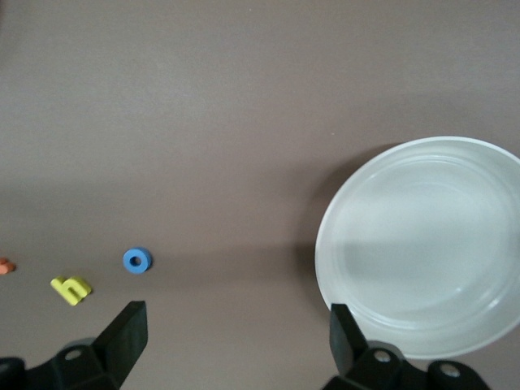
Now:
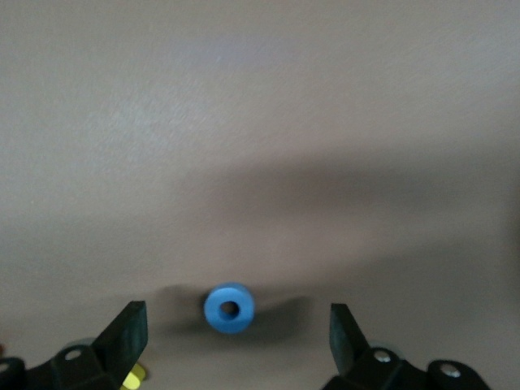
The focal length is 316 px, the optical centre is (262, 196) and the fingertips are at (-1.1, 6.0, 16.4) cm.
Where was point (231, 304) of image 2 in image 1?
[137, 259]
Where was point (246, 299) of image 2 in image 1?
[144, 257]
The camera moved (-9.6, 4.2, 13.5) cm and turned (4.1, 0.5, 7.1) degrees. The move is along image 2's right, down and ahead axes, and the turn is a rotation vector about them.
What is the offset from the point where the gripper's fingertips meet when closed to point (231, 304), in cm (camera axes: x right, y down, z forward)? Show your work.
Same point in image 1: (137, 259)
Lens distortion: small
Without the rotation = (137, 259) rotated by (-4.1, -0.5, -7.1) degrees = (142, 299)
Shift in x = 142 - 231 = -89 px
Pixels from centre = 142 - 262 = -120 px
Depth = (focal length × move right - pixels from centre × move ahead) / shift = (316 × (-9.6) - (-120) × 13.5) / (-89) = (-3033.6 - (-1620)) / (-89) = -1413.6 / (-89) = 15.9 cm
Right of the camera = (x - centre x) × depth / focal length = (231 - 262) × 15.9 / 316 = -1.6 cm
Down from the camera = (y - centre y) × depth / focal length = (304 - 196) × 15.9 / 316 = 5.4 cm
From the fingertips = (right, down, depth) - fingertips = (-1.6, 5.4, 15.9) - (-1.1, 6.0, 16.4) = (-0.5, -0.6, -0.5) cm
Is that point where the fingertips would close? yes
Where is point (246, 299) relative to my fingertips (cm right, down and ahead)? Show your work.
Same point in image 1: (144, 257)
Lens distortion: small
Without the rotation = (144, 257) rotated by (-4.1, -0.5, -7.1) degrees = (149, 296)
Shift in x = 149 - 246 = -97 px
Pixels from centre = 149 - 262 = -113 px
Depth = (focal length × move right - pixels from centre × move ahead) / shift = (316 × (-9.6) - (-113) × 13.5) / (-97) = (-3033.6 - (-1525.5)) / (-97) = -1508.1 / (-97) = 15.5 cm
Right of the camera = (x - centre x) × depth / focal length = (246 - 262) × 15.5 / 316 = -0.8 cm
Down from the camera = (y - centre y) × depth / focal length = (299 - 196) × 15.5 / 316 = 5.1 cm
From the fingertips = (right, down, depth) - fingertips = (-0.8, 5.1, 15.5) - (-1.1, 6.0, 16.4) = (0.3, -0.9, -0.9) cm
Is that point where the fingertips would close? yes
